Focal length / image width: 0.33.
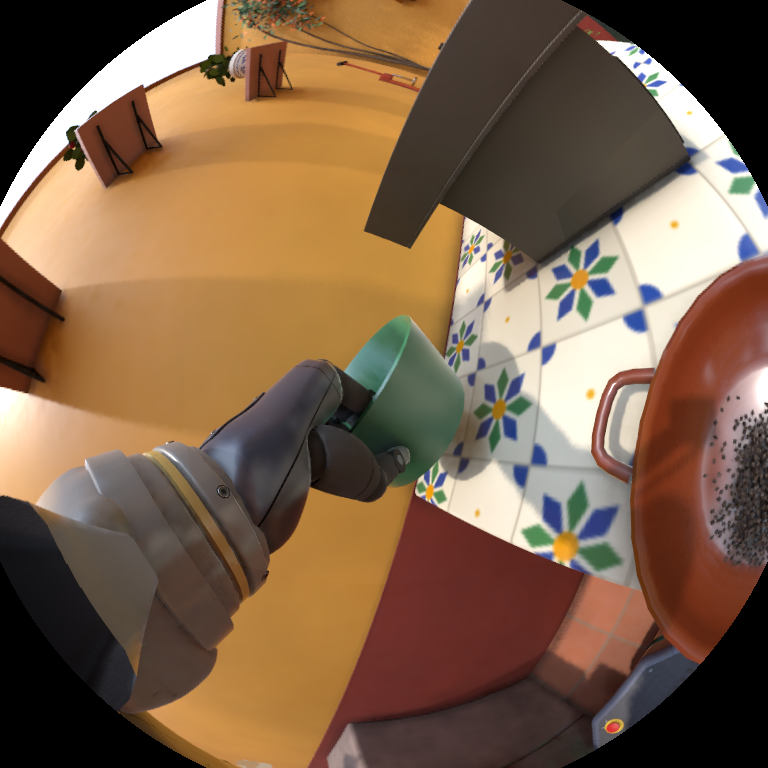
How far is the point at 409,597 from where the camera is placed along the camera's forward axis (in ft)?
1.09

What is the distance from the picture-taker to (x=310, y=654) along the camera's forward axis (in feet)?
0.86

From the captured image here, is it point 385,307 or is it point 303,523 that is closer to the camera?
point 303,523

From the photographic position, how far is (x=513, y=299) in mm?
270

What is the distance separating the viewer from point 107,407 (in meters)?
0.25

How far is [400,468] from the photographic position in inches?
6.16

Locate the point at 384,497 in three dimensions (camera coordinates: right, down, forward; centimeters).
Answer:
(0.1, 17.2, 36.1)

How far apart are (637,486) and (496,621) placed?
1.995 ft

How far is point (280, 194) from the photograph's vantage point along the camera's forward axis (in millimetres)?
400

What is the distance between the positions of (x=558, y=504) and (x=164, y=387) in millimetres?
496

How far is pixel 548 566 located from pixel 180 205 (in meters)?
1.21

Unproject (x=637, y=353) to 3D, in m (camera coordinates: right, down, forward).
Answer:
(0.168, -0.020, 0.109)

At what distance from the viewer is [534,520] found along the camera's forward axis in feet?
0.51

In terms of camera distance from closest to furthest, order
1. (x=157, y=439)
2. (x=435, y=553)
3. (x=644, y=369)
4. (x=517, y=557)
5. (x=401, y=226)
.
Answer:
(x=644, y=369)
(x=401, y=226)
(x=157, y=439)
(x=435, y=553)
(x=517, y=557)

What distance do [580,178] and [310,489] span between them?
1.546 feet

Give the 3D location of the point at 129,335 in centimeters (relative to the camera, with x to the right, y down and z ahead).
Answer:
(-44.1, -8.4, 27.8)

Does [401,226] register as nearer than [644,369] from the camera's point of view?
No

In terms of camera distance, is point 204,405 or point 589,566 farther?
point 204,405

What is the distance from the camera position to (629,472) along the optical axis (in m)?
0.07

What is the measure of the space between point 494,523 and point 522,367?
0.502 feet

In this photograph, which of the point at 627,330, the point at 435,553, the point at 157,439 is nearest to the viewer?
the point at 627,330

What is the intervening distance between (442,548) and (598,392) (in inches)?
14.28

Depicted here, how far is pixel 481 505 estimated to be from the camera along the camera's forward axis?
0.22 metres
